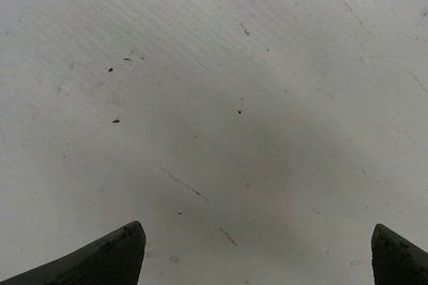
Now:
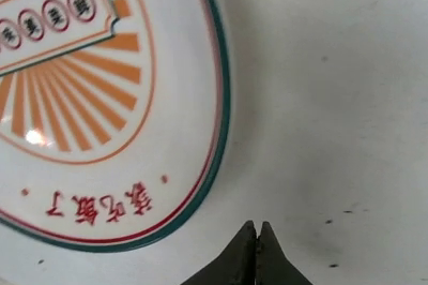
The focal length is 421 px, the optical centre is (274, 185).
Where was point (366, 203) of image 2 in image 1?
[141, 47]
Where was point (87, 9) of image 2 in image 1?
out of view
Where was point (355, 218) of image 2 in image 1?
[132, 63]
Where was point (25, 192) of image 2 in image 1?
out of view
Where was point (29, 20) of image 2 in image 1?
out of view
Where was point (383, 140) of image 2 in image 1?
out of view
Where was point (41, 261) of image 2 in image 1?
out of view
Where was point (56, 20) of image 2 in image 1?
out of view
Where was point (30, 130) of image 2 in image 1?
out of view
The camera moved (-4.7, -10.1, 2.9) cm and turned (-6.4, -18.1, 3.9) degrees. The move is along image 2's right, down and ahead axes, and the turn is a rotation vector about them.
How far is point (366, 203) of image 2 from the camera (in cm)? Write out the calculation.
Same point in image 1: (141, 47)
Lens distortion: small
Without the rotation = (141, 47) rotated by (6.4, 18.1, -3.9) degrees = (265, 6)
Shift in y = 6 - 203 = -197 px
Pixels from centre = 6 - 185 = -179 px
Depth = (focal length * move down - pixels from centre * move ahead) / shift = (421 * (-10.1) - (-179) * 2.9) / (-197) = (-4252.1 - (-519.1)) / (-197) = -3733 / (-197) = 18.9 cm
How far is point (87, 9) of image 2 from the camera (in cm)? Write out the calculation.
Same point in image 1: out of view, so can't triangulate
Depth by eye: about 15.6 cm
